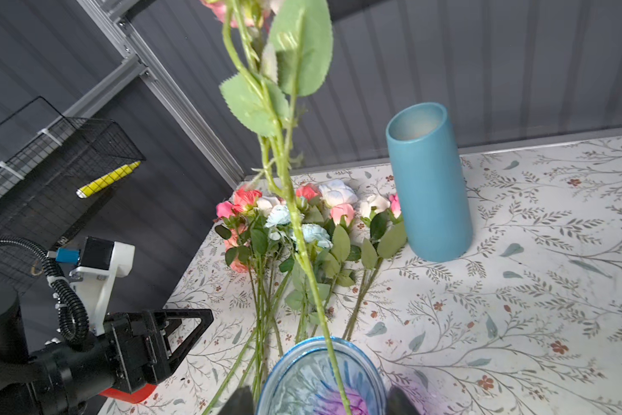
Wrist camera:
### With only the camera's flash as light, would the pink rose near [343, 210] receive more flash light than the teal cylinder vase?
no

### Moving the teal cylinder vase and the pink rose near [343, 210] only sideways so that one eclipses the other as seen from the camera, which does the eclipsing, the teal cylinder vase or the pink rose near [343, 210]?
the teal cylinder vase

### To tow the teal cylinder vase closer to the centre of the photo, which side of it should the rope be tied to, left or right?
left

